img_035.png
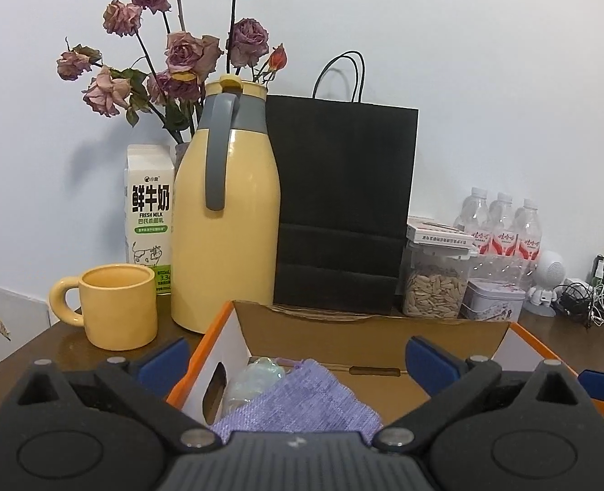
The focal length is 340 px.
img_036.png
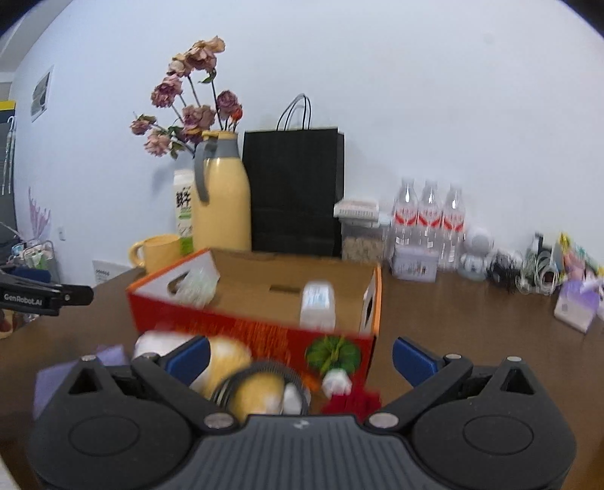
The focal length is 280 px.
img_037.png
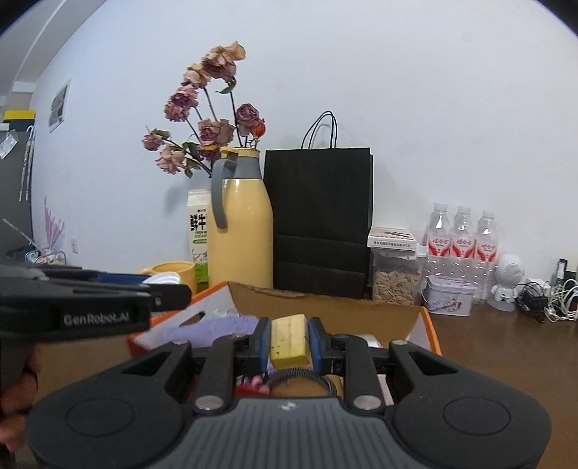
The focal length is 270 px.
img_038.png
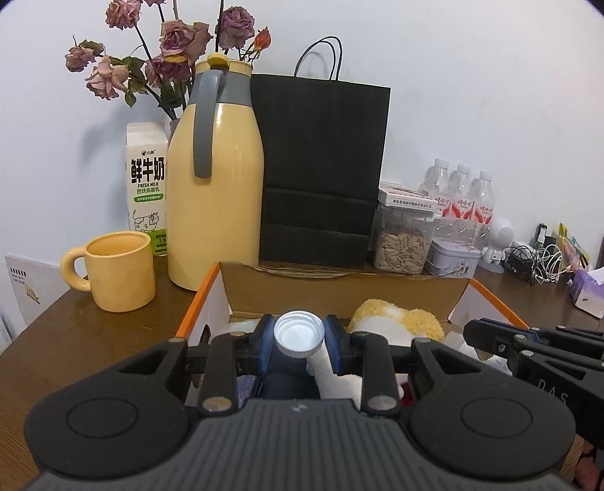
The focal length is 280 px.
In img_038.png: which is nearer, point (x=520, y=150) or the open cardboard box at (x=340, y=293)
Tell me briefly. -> The open cardboard box at (x=340, y=293), it seems.
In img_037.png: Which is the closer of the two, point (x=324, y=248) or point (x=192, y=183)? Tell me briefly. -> Point (x=324, y=248) is the nearer one.
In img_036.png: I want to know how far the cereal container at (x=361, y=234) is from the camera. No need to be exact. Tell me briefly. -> Its depth is about 62cm.
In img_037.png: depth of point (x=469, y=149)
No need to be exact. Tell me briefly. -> It's about 50cm away.
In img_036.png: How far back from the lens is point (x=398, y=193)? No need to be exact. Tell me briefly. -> Estimated at 68cm.
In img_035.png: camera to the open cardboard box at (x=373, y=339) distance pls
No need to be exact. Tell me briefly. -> The depth is 34cm.
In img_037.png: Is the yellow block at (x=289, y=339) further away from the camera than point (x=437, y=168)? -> no
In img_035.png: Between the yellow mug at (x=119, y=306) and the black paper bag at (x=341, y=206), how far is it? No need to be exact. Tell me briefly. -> 34cm
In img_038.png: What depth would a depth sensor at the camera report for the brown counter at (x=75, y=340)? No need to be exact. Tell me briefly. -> Estimated at 23cm.
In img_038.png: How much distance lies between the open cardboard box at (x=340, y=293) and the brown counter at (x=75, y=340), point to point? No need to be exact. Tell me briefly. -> Around 32cm, point to point.
